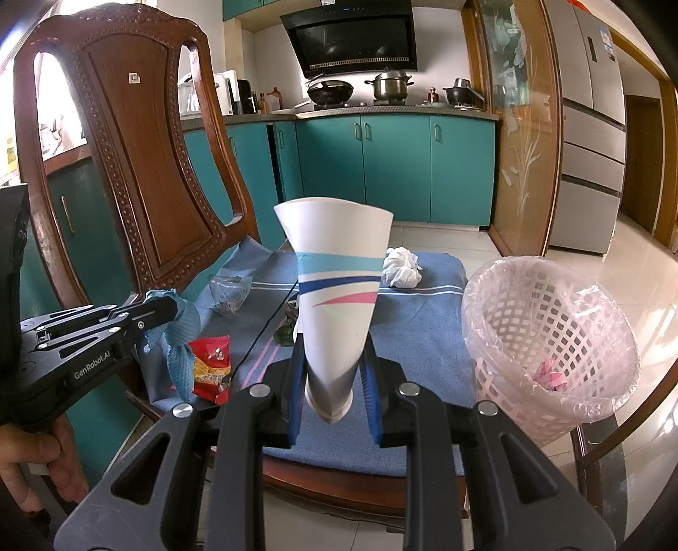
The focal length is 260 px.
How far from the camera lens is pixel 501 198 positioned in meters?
1.307

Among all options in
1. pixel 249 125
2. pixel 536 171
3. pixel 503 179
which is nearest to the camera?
pixel 536 171

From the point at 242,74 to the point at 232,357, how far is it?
2.142 m

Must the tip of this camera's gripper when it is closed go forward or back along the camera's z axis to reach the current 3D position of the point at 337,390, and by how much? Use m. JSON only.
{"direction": "back", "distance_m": 0.026}

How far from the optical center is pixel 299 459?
183 mm

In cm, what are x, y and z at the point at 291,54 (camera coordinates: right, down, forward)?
(-36.8, -183.0, 157.2)

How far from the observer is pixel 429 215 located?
1.590m

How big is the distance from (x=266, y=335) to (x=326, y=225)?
0.281 m

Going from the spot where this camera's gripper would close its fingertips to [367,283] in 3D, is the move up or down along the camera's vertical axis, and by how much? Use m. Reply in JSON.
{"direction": "up", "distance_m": 0.033}

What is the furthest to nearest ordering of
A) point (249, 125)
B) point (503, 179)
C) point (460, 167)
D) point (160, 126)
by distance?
point (460, 167) > point (503, 179) > point (249, 125) > point (160, 126)

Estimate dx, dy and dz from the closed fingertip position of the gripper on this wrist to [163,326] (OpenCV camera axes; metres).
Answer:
(-0.140, 0.005, 0.045)

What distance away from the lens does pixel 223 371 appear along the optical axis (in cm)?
26.7

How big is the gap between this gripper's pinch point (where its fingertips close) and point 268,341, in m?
0.220

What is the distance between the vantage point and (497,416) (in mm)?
59

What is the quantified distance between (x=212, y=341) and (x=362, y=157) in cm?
148.3

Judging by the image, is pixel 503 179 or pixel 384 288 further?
pixel 503 179

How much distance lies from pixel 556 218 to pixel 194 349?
1880mm

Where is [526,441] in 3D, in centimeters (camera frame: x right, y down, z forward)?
(5.3, 4.6, 4.7)

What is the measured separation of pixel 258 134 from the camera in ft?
3.641

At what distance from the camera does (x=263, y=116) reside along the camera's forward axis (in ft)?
3.594

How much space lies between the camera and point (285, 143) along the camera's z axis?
1347 mm

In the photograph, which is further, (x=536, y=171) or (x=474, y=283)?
(x=536, y=171)

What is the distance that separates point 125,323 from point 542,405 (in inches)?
12.47

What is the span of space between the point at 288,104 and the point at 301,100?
0.391 feet

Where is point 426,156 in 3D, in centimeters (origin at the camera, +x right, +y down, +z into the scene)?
(54.9, -71.8, 139.6)

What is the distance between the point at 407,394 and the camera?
0.244 feet
